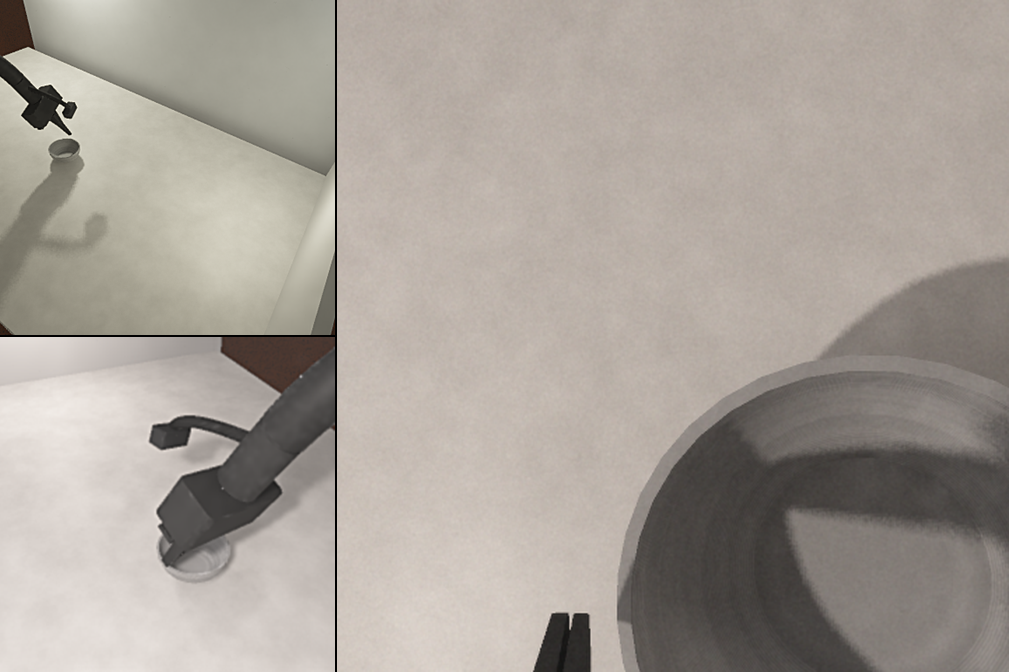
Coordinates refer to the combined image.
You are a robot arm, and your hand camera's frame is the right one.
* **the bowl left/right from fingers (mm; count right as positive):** 65
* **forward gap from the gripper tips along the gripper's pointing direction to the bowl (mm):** 36
